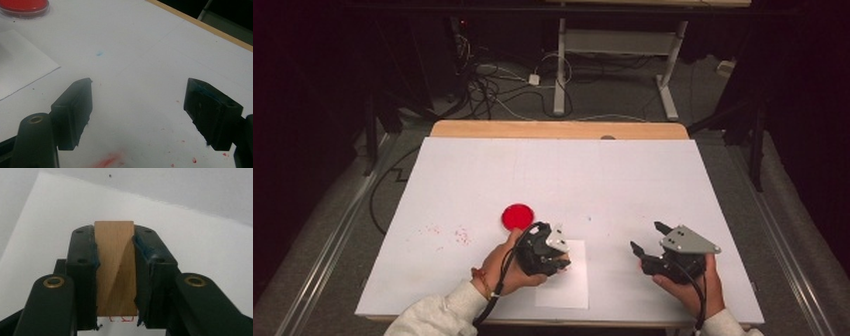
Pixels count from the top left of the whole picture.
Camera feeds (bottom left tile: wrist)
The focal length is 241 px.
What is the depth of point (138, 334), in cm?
12.6
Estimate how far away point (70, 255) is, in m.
0.086
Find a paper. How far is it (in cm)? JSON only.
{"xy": [207, 262], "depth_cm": 13.3}
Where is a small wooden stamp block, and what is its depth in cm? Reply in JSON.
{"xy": [115, 267], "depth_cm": 10.0}
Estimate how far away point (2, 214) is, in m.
0.144
